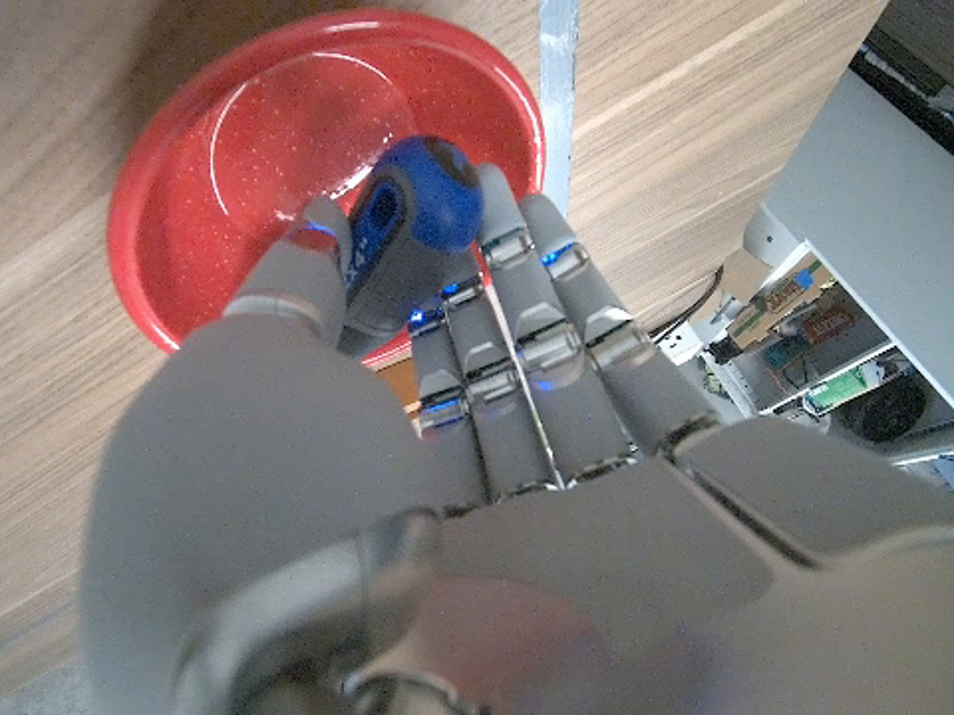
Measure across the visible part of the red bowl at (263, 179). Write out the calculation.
Physical size: about 12.6 cm
Edge pixels: (107, 241), (509, 64)
Size in pixels = sqrt((509 - 107)^2 + (241 - 64)^2) = 439 px
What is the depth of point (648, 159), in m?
0.295
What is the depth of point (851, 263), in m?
1.233
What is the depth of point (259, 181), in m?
0.187
